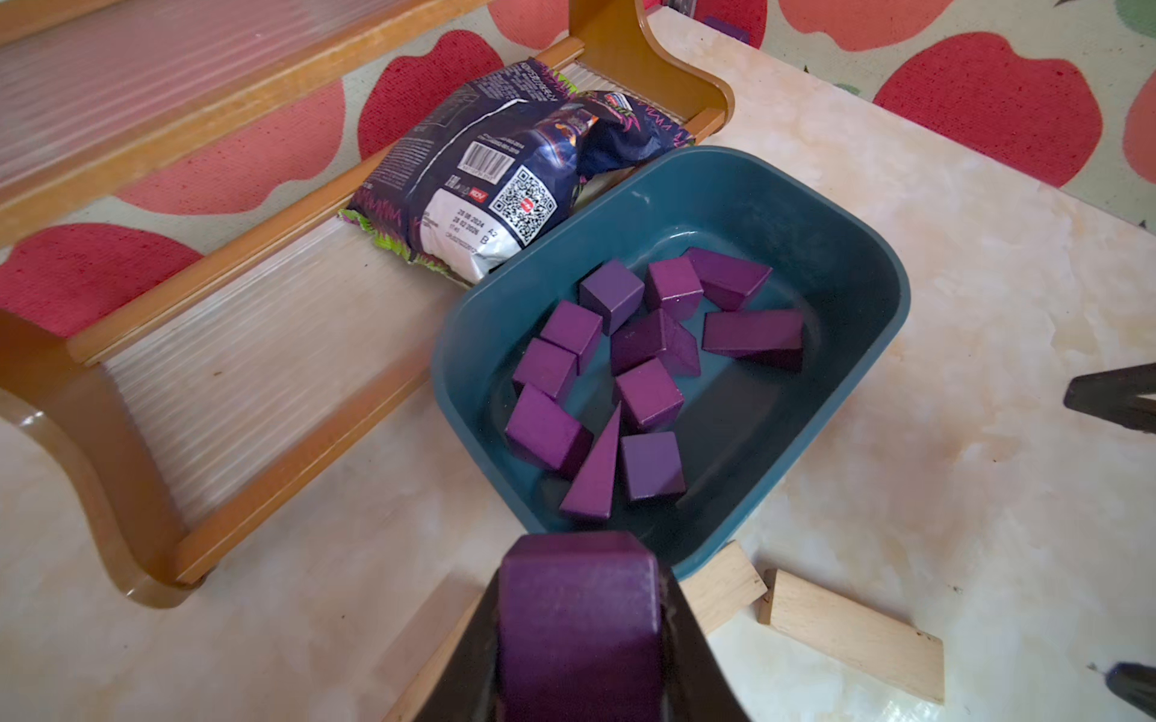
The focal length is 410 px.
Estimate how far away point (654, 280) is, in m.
0.260
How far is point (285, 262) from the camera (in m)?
0.314
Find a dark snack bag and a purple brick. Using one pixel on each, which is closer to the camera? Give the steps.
Dark snack bag: at (475, 184), depth ≈ 24.2 cm
Purple brick: at (580, 612), depth ≈ 7.0 cm
Comparison: 7.0 < 24.2
Answer: purple brick
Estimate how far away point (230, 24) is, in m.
0.168
